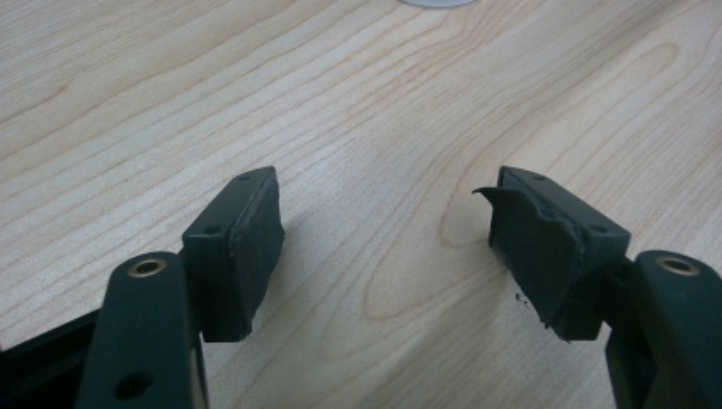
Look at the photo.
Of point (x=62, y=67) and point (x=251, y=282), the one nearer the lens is point (x=251, y=282).
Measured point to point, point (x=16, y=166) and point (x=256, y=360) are 0.104 m apart.
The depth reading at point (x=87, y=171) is 0.119 m.
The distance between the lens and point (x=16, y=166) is 0.120 m.
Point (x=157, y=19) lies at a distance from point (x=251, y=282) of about 0.131 m.
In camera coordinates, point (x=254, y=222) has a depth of 0.077 m.
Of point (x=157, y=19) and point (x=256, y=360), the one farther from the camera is point (x=157, y=19).
